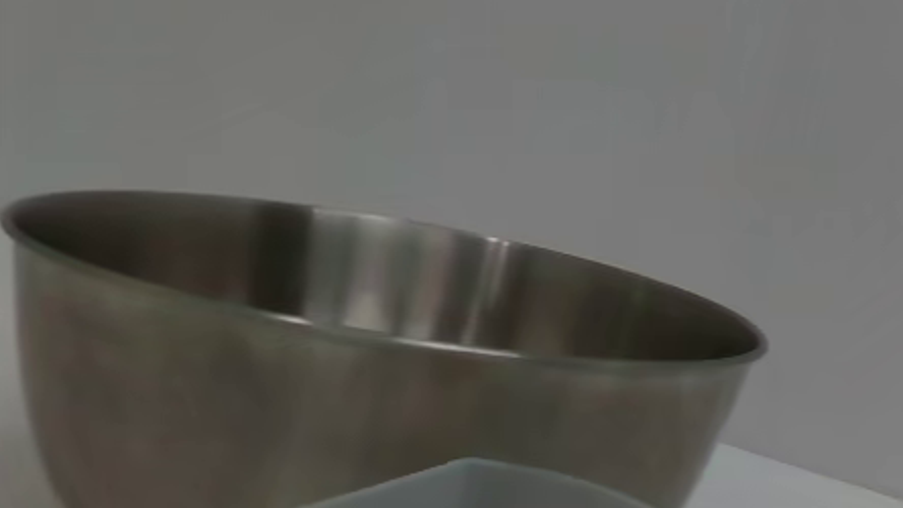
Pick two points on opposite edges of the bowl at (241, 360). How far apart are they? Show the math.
Physical span ~ 18.4 cm
Opposite edges: (25, 392), (718, 430)
Apparent span = sqrt((718 - 25)**2 + (430 - 392)**2) = 694 px
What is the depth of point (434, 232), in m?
0.48
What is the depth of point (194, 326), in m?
0.28
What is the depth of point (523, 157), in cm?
63.8
